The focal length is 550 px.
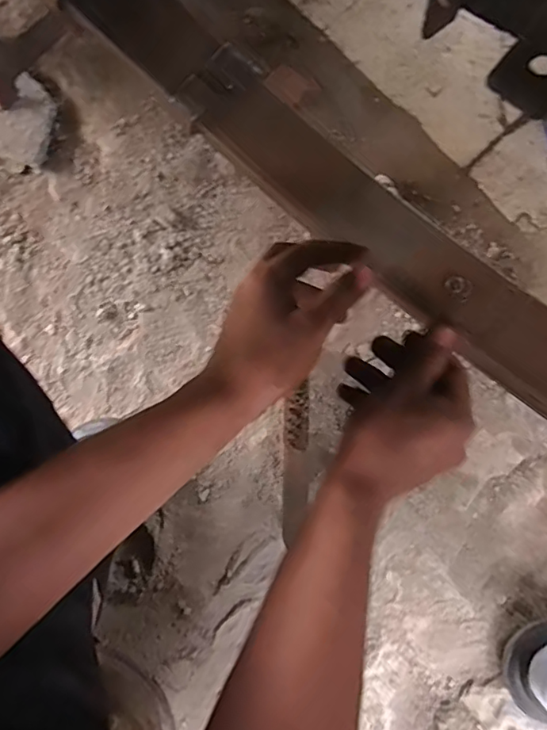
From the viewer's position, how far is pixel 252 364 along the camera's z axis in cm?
32.8

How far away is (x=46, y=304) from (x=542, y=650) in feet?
2.256

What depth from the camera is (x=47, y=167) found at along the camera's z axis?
0.699 metres

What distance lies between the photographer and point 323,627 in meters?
0.322

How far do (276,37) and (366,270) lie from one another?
1.657 ft

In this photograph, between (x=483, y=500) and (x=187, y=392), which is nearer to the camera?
(x=187, y=392)

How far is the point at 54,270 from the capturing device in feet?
2.273

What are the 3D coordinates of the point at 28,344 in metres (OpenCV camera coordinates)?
(-0.305, -0.027, 0.679)

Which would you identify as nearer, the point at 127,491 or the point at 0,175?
the point at 127,491

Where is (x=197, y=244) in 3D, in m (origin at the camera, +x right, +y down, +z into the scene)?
(-0.095, -0.153, 0.674)

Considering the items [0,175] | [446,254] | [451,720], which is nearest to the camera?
[446,254]

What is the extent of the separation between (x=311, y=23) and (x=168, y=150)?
0.861 ft

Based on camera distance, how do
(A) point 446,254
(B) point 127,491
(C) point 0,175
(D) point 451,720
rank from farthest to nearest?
(C) point 0,175
(D) point 451,720
(A) point 446,254
(B) point 127,491

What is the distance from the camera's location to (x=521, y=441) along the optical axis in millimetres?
639

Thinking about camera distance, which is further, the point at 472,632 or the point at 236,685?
the point at 472,632

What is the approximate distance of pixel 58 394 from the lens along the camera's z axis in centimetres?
67.9

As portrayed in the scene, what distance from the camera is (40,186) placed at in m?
0.699

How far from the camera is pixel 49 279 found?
693mm

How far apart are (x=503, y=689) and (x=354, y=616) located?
41.6 cm

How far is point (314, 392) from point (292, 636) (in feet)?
1.191

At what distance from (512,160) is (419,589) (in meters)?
0.540

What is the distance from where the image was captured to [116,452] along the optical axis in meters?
0.314

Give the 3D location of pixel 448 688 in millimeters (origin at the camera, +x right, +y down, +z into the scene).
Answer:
(194, 356, 646)
